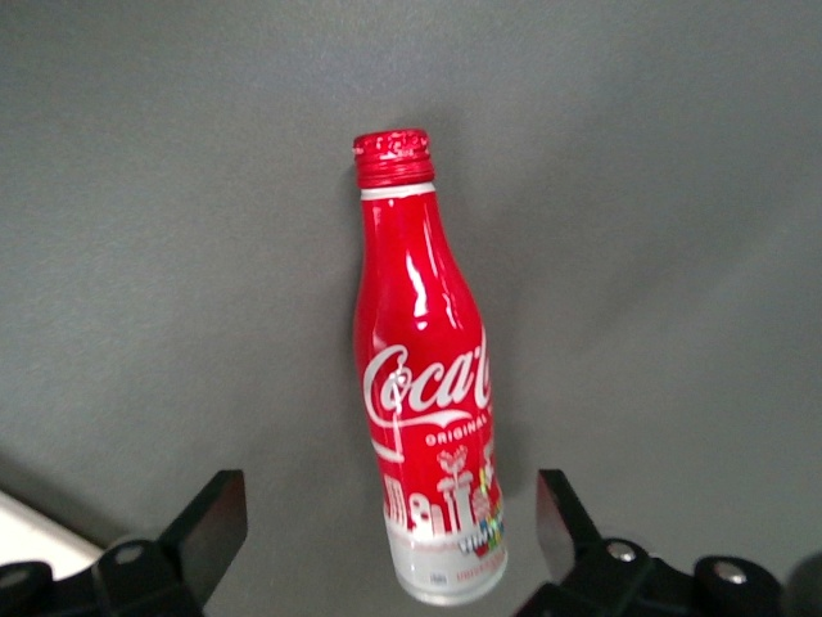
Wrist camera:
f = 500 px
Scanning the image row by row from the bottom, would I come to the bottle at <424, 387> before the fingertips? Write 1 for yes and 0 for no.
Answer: 0
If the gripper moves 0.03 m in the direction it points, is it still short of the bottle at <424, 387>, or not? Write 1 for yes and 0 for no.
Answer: 0
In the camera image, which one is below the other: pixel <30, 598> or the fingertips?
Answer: pixel <30, 598>
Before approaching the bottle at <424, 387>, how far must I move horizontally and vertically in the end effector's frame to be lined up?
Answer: right: 0.012 m and up: 0.025 m
